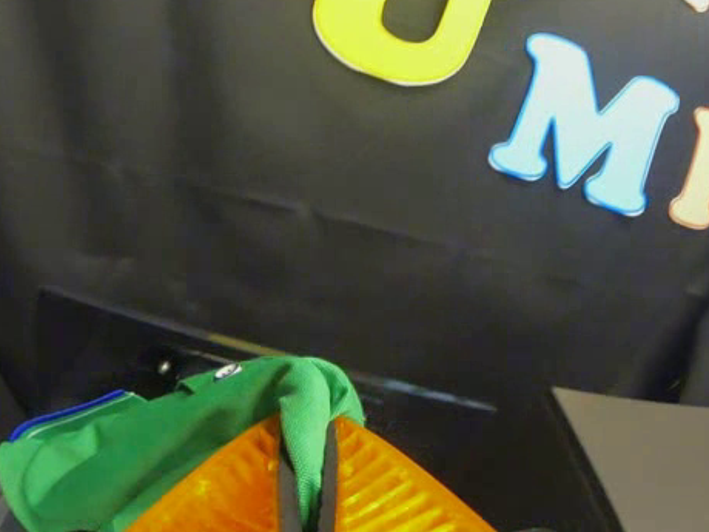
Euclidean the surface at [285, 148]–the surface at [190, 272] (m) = 0.279
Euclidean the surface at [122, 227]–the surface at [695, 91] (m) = 1.182
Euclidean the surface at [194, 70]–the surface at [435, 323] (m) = 0.667
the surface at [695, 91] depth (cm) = 86.2
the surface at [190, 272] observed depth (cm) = 80.0
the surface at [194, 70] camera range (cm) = 66.9
